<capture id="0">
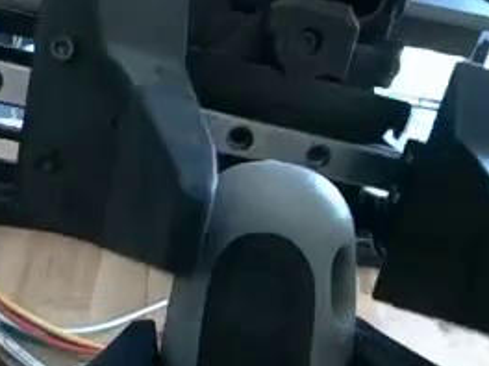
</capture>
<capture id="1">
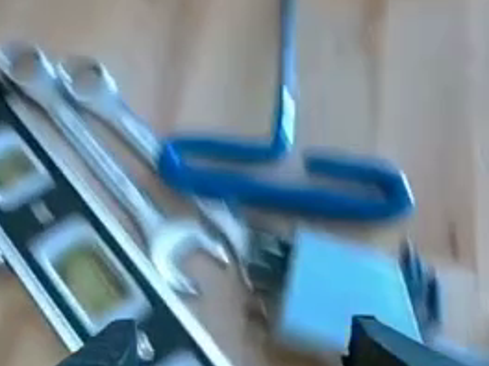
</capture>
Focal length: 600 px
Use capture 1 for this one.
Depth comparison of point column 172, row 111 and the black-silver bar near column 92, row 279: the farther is point column 172, row 111.
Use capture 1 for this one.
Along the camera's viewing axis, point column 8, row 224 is 0.21m out.
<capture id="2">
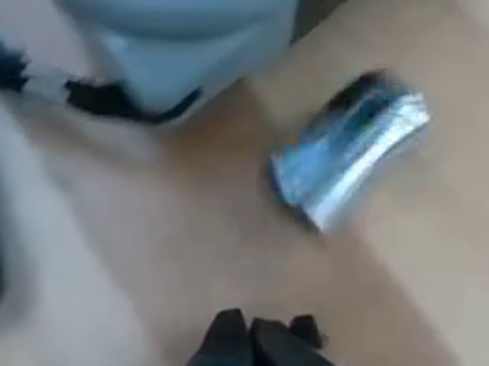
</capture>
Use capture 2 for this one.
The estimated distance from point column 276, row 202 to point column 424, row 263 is 0.03m.
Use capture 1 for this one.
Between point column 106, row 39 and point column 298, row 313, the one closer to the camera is point column 298, row 313.
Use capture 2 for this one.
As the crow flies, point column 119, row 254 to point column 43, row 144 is 0.03m.
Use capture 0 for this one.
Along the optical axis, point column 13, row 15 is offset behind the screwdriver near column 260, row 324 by 0.06m.
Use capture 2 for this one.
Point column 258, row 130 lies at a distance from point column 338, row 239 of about 0.03m.
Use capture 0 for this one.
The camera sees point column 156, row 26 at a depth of 0.12m.
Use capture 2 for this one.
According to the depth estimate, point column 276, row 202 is 0.12m from the camera.
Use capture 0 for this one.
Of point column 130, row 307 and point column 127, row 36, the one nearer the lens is point column 127, row 36.
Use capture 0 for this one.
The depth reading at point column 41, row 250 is 0.53m.
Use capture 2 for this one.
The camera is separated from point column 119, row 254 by 0.11m.
